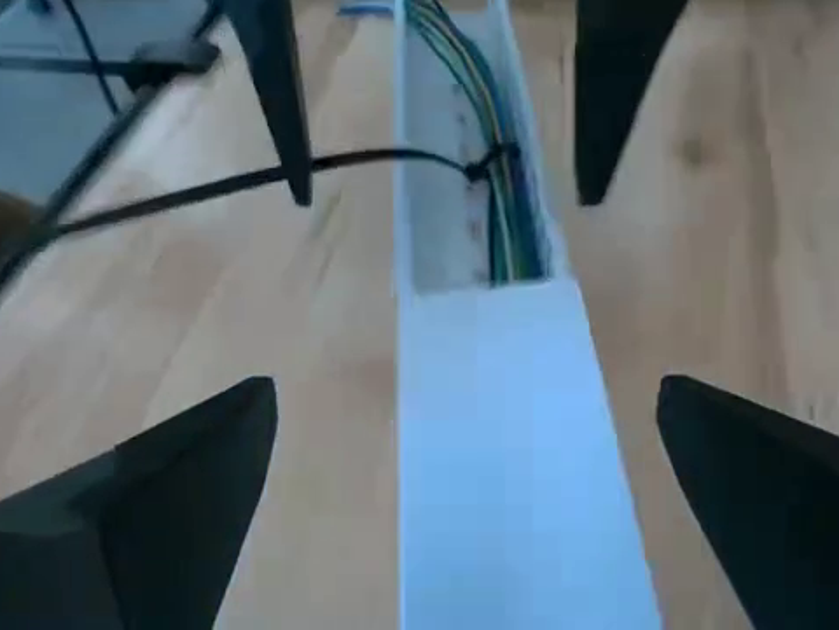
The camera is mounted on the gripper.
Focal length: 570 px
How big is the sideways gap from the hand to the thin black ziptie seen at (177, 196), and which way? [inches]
About 5.0 in left, I think.
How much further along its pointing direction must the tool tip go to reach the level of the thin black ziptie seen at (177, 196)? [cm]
17.9 cm from the fingertips.
